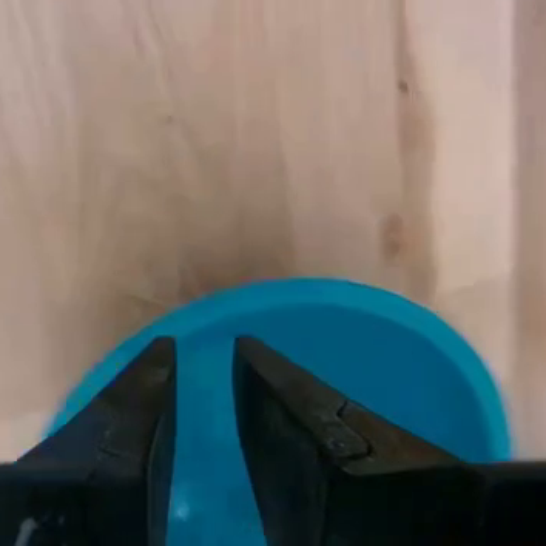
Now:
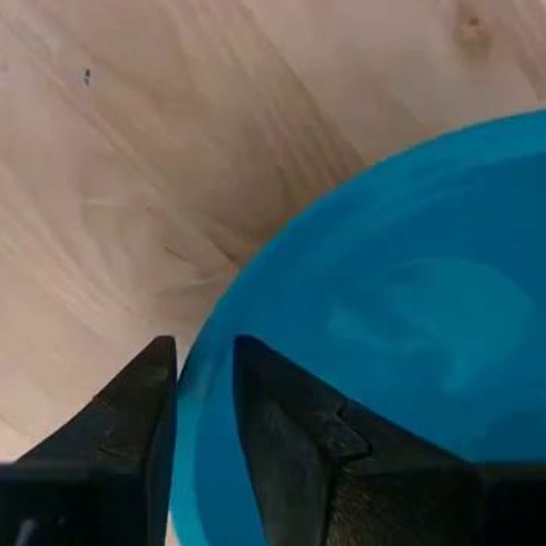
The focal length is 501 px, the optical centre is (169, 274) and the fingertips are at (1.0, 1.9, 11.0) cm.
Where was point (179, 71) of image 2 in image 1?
[226, 149]
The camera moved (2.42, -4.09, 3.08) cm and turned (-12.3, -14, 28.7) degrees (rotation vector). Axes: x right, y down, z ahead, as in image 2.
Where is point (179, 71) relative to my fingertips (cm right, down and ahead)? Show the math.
Same point in image 1: (226, 149)
Lens distortion: small
Corrected for the turn = (226, 149) rotated by (12.3, 14, -28.7) degrees = (255, -25)
Shift in y = -25 - 71 = -96 px
Pixels from centre = -25 - 274 = -299 px
Depth = (focal length * move down - pixels from centre * move ahead) / shift = (501 * (-4.09) - (-299) * 3.08) / (-96) = (-2049.09 - (-920.92)) / (-96) = -1128.17 / (-96) = 11.8 cm
Right of the camera = (x - centre x) * depth / focal length = (179 - 169) * 11.8 / 501 = 0.2 cm
Down from the camera = (y - centre y) * depth / focal length = (71 - 274) * 11.8 / 501 = -4.8 cm
From the fingertips = (right, down, depth) - fingertips = (0.2, -4.8, 11.8) - (1.0, 1.9, 11.0) = (-0.8, -6.7, 0.8) cm
Between the fingers? no
